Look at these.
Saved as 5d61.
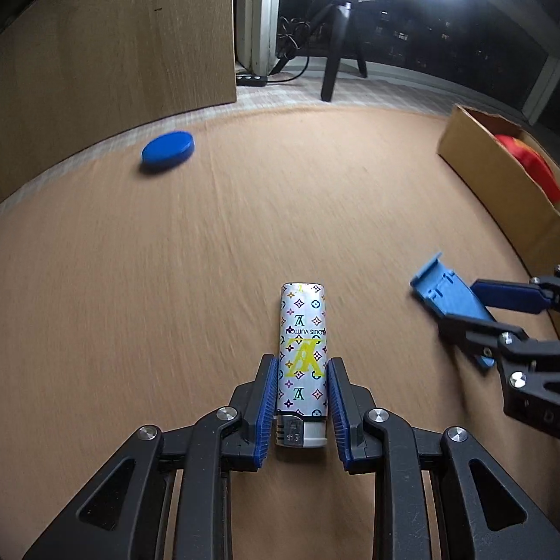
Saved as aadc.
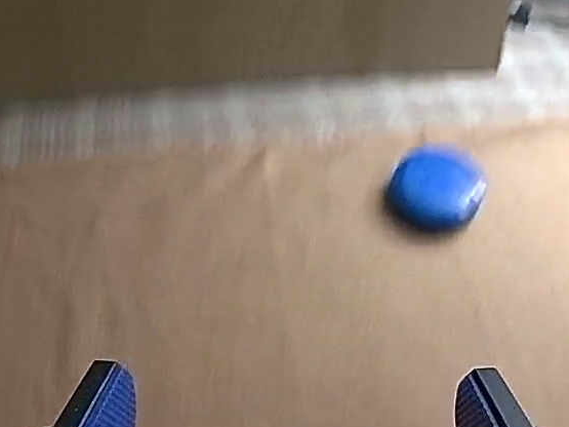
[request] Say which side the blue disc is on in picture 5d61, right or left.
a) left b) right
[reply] a) left
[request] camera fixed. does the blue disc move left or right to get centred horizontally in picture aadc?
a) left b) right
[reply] a) left
